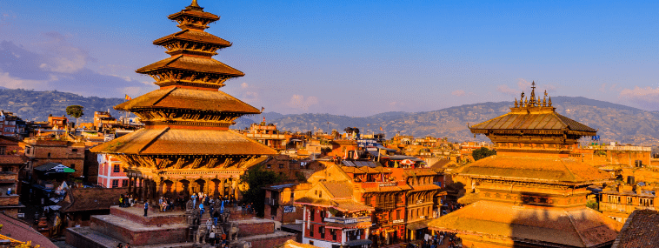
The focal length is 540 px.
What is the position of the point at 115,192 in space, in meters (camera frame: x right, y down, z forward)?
(-17.02, 5.46, 42.96)

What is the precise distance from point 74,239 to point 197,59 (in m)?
13.9

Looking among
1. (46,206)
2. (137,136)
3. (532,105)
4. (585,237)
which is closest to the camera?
(585,237)

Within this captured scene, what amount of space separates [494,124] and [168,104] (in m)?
20.2

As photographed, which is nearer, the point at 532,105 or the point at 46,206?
the point at 532,105

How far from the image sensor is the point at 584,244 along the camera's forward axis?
18.0 meters

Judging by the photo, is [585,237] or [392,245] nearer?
[585,237]

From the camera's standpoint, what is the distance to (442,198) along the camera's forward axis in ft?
245

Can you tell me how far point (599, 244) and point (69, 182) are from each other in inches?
2050

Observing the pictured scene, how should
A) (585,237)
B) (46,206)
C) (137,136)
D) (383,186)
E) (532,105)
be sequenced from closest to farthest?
1. (585,237)
2. (532,105)
3. (137,136)
4. (46,206)
5. (383,186)

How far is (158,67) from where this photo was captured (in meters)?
35.0

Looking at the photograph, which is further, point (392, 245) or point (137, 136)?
point (392, 245)

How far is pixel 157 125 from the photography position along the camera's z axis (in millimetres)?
34885

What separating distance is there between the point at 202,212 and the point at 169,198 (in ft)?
10.9

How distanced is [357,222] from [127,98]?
900 inches

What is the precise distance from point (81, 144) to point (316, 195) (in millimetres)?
31507

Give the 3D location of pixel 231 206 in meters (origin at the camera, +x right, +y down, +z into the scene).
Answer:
(-6.29, 5.32, 34.77)

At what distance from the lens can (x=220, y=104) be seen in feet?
117

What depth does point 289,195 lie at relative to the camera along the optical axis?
54.8 m

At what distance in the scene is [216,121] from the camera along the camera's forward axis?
118 ft

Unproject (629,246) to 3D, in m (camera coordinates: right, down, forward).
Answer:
(8.86, 3.62, 15.86)

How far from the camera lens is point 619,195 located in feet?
175

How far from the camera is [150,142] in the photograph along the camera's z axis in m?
31.5
